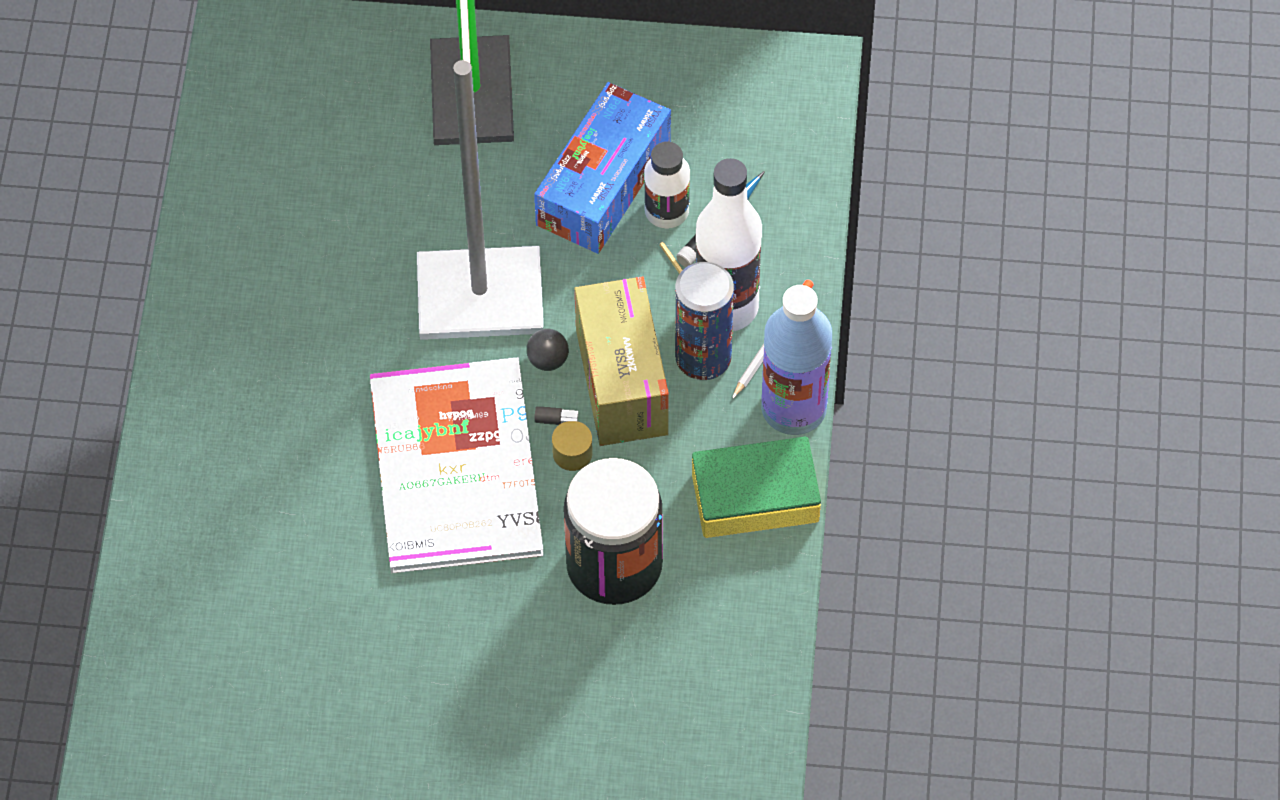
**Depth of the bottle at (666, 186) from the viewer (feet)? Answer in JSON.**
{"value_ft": 12.5}

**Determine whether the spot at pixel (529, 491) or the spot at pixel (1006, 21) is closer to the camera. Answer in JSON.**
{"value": "spot at pixel (529, 491)"}

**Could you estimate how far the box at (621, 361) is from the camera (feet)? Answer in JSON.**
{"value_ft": 12.1}

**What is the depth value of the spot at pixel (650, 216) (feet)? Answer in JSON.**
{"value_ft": 12.6}

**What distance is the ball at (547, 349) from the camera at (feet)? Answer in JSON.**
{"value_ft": 12.3}

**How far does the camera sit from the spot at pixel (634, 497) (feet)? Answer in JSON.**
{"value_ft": 11.7}

